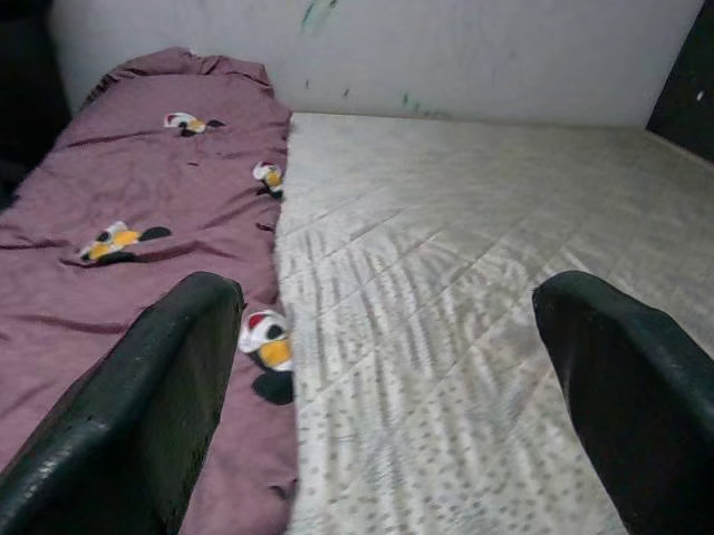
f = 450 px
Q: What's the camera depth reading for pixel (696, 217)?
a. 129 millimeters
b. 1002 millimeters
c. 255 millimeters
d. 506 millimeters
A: b
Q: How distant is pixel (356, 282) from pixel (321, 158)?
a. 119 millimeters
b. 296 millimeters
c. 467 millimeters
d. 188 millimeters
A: c
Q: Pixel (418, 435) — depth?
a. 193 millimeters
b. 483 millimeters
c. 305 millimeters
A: b
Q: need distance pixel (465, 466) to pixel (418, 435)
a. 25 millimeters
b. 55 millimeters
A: b
